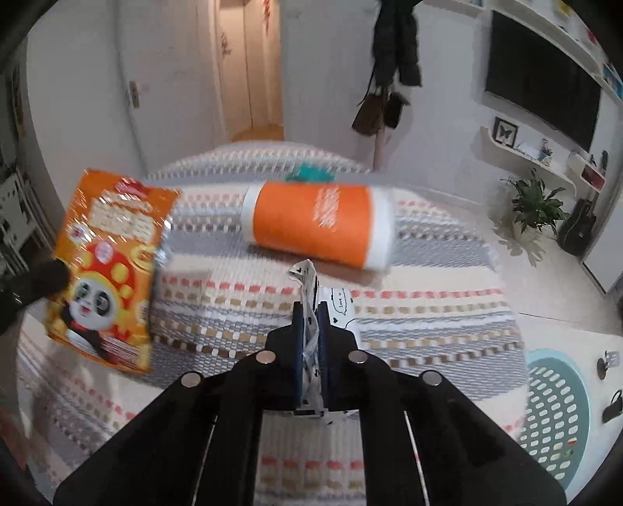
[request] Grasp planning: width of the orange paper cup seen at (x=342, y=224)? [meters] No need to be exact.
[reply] About 0.06m.
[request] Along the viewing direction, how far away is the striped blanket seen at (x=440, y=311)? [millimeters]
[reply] That's 166mm.
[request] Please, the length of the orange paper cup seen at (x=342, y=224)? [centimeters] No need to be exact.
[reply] 11cm or so.
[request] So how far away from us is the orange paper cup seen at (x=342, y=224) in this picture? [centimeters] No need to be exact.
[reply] 16cm.
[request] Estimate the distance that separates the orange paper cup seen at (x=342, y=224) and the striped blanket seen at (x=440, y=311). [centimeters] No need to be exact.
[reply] That's roughly 10cm.
